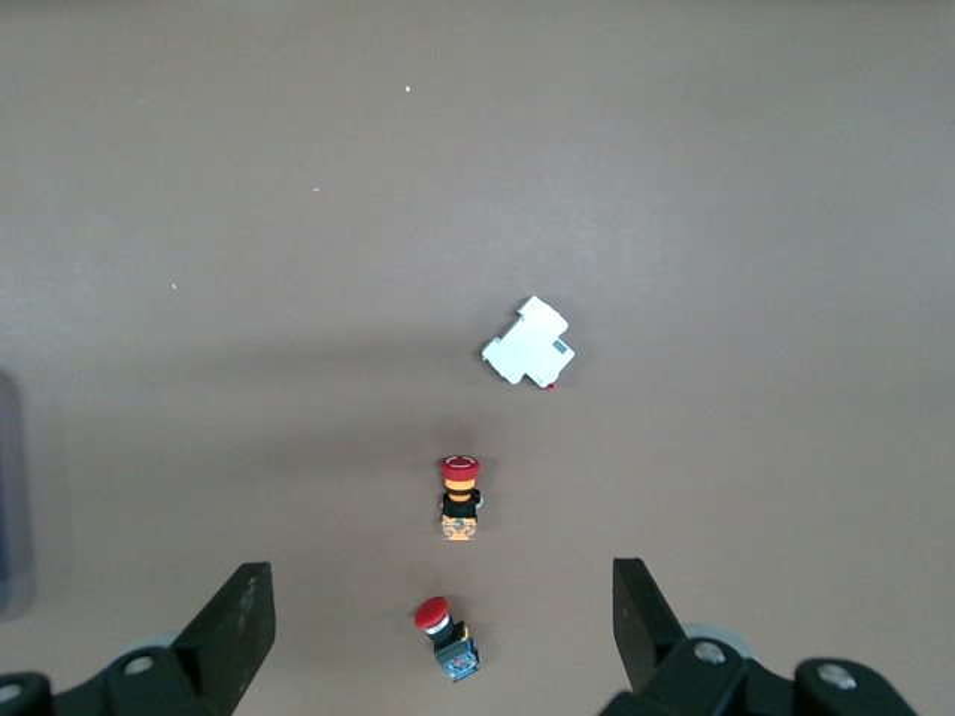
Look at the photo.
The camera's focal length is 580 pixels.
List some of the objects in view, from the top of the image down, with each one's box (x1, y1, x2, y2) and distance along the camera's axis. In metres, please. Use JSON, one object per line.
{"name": "white plastic toy", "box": [482, 295, 574, 389], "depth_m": 0.537}
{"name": "toy figurine", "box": [440, 455, 483, 541], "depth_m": 0.560}
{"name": "toy figurine", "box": [415, 597, 480, 683], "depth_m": 0.576}

